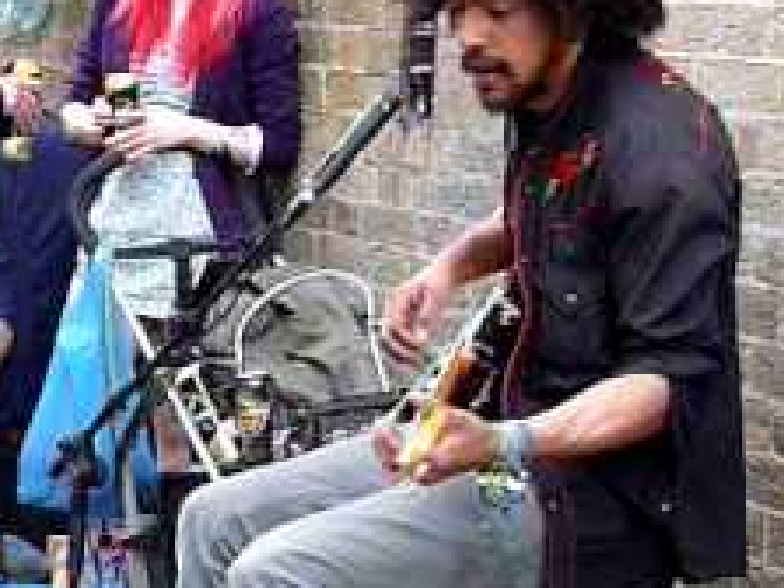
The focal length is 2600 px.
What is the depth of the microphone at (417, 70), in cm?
543.8
